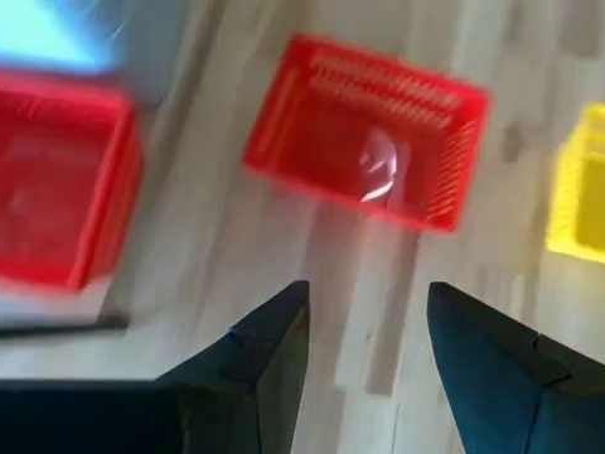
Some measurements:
A string stretched from pixel (155, 38) to pixel (545, 280) would measure 336mm.
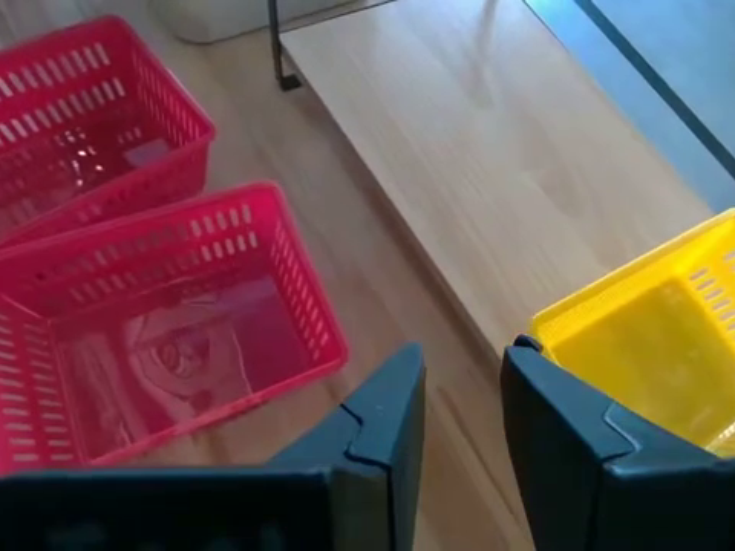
A string stretched from pixel (164, 169) to pixel (231, 65) would measure 137mm.
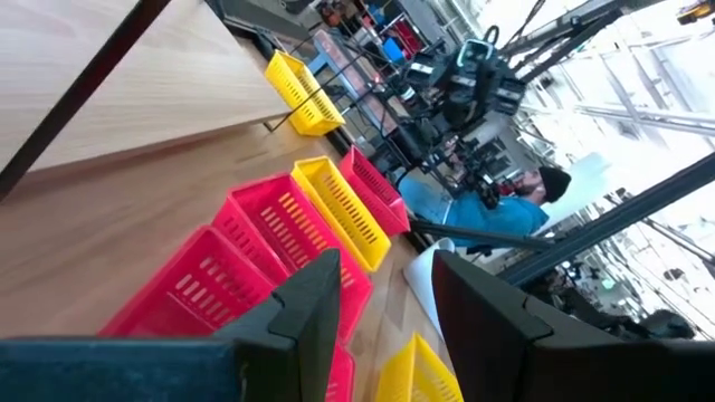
A string stretched from pixel (249, 84) to pixel (332, 267) would measure 445mm.
